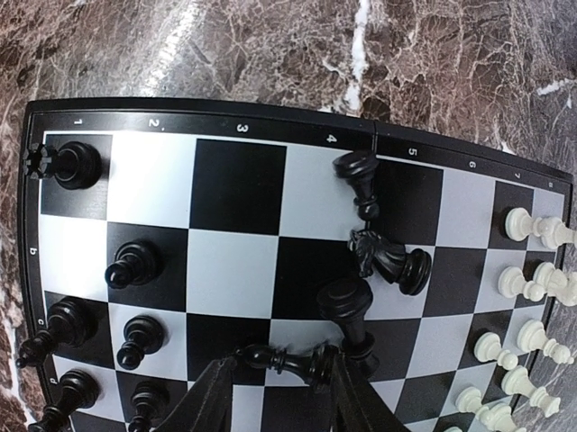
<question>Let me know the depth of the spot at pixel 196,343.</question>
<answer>around 4.3 inches</answer>
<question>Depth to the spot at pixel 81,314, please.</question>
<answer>around 3.9 inches</answer>
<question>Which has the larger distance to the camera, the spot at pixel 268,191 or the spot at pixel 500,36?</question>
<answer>the spot at pixel 500,36</answer>
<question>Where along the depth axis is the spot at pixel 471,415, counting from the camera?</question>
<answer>around 5.2 inches</answer>
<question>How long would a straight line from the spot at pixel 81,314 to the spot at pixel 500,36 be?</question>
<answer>around 10.0 inches</answer>
